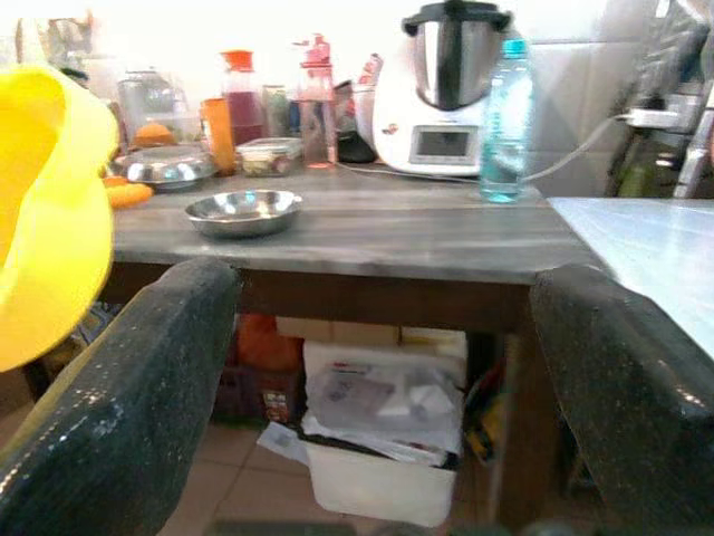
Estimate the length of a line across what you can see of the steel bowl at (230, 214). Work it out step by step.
True size ≈ 13.7 cm
Opposite edges: (189, 219), (299, 208)
Size in the image = √((299 − 189)² + (219 − 208)²) = 111 px
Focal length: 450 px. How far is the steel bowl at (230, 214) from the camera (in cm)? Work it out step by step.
Depth = focal length × true size ÷ size in the image = 450 × 13.7 ÷ 111 = 55.5 cm
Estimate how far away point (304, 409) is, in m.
1.267
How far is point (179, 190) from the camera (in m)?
0.837
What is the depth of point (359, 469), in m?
0.929
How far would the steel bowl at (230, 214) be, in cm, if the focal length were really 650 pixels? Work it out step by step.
Depth = focal length × true size ÷ size in the image = 650 × 13.7 ÷ 111 = 80.2 cm
